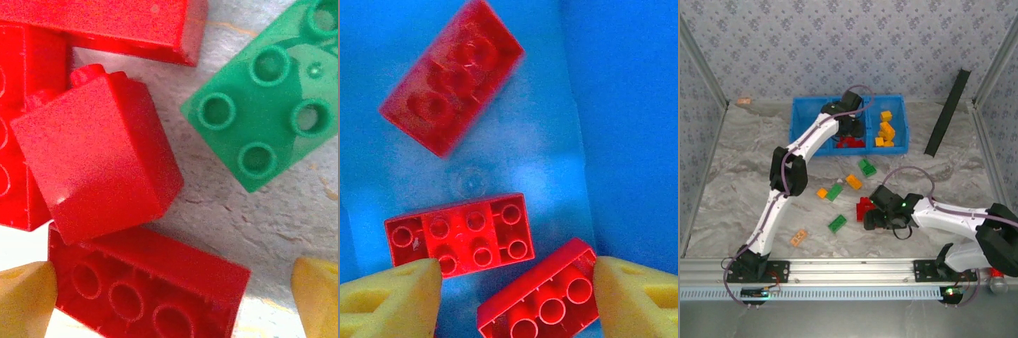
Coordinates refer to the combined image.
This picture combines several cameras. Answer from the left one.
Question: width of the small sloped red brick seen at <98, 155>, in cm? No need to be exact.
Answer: It's about 4 cm across.

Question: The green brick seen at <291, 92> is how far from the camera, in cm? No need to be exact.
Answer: Looks like 7 cm.

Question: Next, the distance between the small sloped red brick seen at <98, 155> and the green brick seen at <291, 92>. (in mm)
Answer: Close to 51 mm.

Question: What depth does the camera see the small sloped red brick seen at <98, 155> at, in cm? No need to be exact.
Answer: Somewhere near 7 cm.

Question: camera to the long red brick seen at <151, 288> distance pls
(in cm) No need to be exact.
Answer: Depth: 8 cm.

